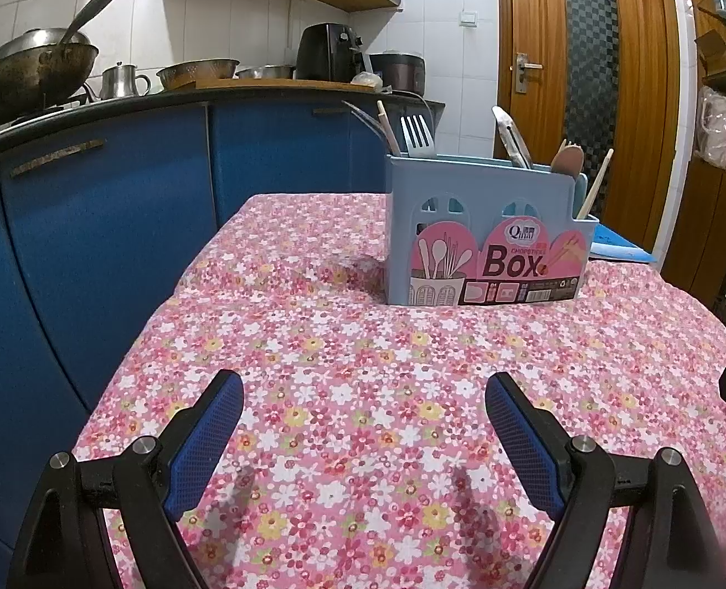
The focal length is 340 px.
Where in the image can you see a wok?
(31, 69)

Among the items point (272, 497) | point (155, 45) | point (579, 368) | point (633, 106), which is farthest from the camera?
point (633, 106)

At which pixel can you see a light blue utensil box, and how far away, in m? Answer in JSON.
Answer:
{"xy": [484, 241], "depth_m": 0.240}

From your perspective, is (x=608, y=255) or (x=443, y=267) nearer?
(x=443, y=267)

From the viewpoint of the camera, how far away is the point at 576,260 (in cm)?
25.8

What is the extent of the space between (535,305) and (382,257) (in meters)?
0.15

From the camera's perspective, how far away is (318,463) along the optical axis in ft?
0.47

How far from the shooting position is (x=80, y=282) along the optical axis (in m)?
0.38

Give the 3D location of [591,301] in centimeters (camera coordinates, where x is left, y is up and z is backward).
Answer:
(-21.0, -0.8, -26.3)

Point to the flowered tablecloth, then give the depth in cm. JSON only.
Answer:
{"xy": [369, 385], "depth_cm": 18.8}

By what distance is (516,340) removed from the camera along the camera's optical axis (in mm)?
223

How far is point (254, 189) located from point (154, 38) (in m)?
0.69

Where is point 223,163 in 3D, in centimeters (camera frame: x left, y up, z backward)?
(26.3, 24.4, -56.7)

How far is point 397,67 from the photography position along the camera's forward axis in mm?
1195

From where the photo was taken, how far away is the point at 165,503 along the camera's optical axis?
0.173 ft

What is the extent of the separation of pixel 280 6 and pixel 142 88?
2.424 feet

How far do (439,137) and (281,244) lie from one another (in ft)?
4.65

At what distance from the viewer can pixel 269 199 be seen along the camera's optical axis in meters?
0.51

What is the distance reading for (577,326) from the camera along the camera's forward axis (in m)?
0.23

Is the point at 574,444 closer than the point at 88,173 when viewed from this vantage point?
Yes
